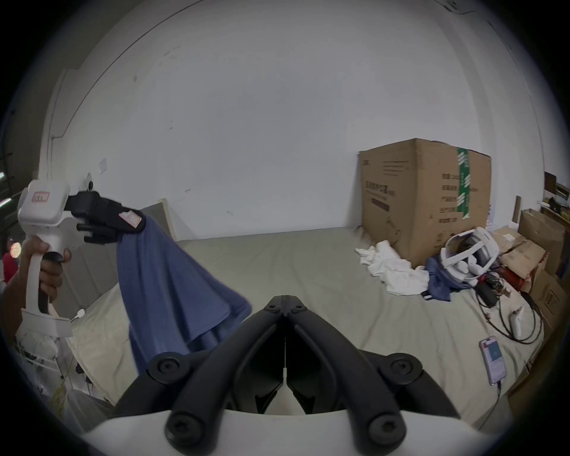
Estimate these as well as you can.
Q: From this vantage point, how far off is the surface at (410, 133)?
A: 853 millimetres.
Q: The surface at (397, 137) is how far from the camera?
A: 885 millimetres.
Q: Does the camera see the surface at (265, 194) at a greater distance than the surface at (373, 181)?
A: Yep.
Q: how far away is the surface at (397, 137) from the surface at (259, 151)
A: 959 millimetres.
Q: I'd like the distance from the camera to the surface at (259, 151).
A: 1029 millimetres.
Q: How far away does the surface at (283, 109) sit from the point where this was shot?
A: 915 millimetres.
